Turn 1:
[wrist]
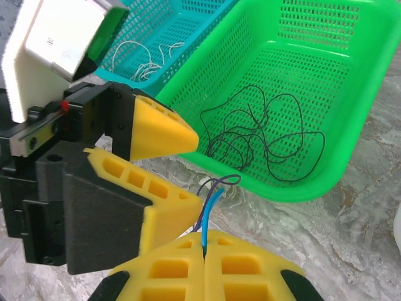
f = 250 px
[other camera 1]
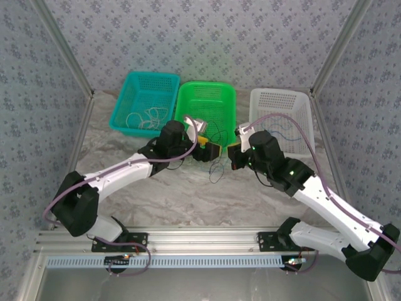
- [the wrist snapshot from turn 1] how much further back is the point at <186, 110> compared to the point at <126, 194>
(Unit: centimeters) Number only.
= 30.4
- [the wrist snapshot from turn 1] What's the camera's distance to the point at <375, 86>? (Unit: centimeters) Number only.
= 28.7
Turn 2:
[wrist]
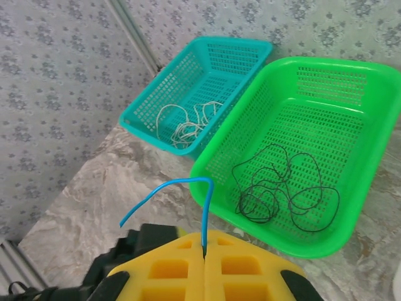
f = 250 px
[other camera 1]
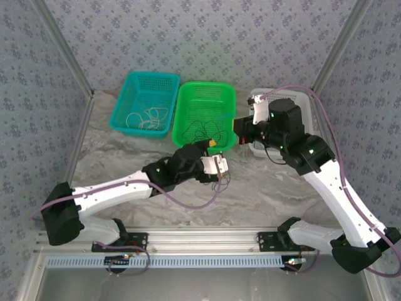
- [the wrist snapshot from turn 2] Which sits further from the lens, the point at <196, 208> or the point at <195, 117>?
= point at <195, 117>
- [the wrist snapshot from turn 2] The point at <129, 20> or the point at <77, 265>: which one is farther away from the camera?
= point at <129, 20>
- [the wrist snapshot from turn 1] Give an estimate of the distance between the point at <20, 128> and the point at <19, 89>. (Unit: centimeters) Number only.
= 1.9
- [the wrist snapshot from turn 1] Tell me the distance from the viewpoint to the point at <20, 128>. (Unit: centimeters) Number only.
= 11.6
